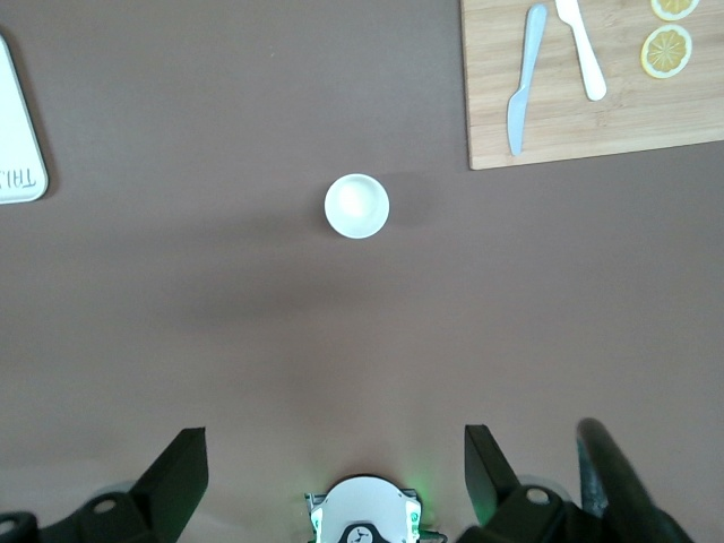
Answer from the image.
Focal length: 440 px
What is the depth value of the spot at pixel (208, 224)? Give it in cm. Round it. approximately 61 cm
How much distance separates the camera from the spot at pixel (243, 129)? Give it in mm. approximately 574 mm
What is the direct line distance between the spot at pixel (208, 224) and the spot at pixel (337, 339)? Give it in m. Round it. approximately 0.25 m
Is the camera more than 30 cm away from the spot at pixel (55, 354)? yep
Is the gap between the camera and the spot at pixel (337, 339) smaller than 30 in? yep
